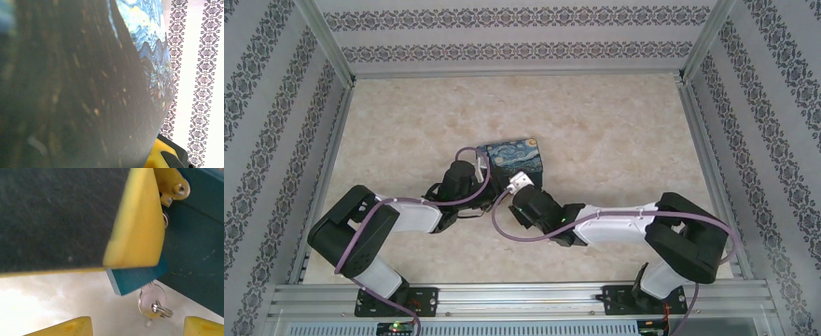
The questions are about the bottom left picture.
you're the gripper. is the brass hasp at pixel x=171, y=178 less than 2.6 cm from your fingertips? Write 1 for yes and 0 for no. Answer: 0
